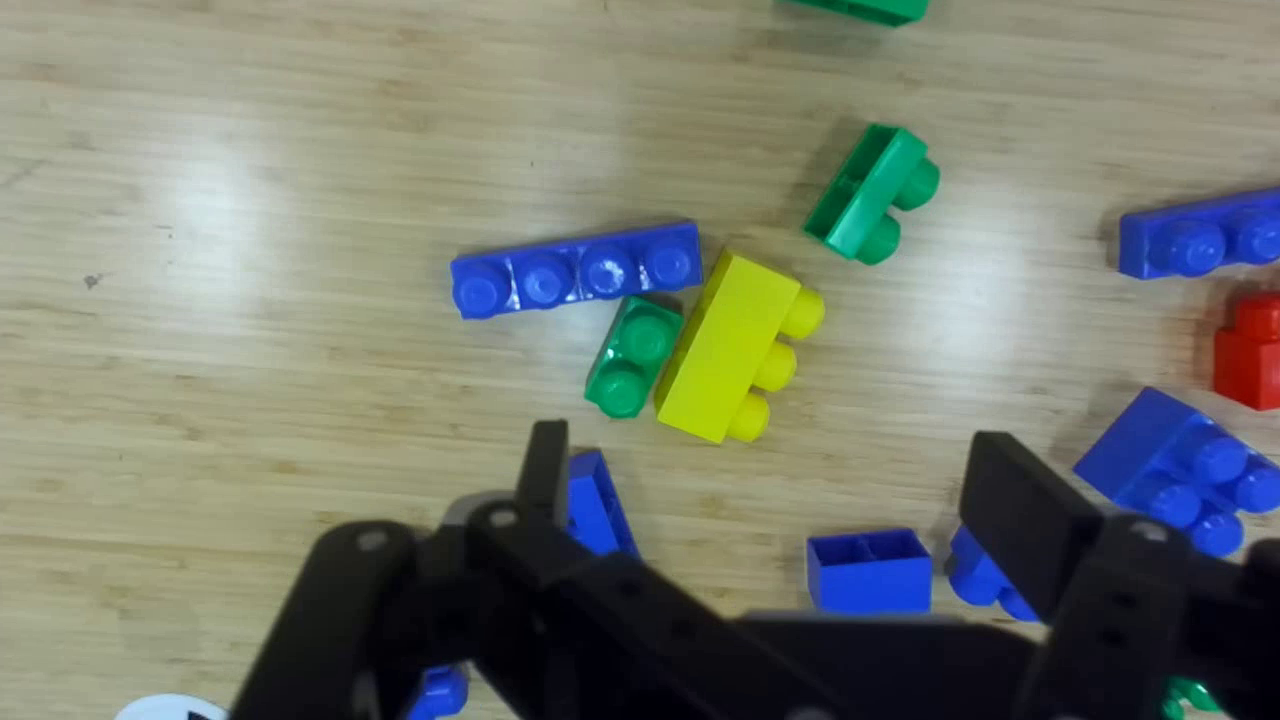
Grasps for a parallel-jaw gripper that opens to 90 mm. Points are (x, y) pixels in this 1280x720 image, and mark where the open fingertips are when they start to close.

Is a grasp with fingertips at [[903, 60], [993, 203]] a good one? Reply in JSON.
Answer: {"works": false, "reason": "misses"}

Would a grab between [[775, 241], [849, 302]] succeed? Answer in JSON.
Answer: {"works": false, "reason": "slips"}

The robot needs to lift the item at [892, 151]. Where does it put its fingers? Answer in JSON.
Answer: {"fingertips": [[823, 168], [918, 227]]}

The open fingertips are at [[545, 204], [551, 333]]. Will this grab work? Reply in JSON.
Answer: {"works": true}

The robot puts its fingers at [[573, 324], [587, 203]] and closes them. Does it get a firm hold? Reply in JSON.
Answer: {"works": true}

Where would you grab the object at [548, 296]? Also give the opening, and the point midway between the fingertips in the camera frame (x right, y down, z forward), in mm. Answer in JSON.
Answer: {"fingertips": [[571, 217], [587, 313]], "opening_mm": 52, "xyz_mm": [-31, -51, 385]}

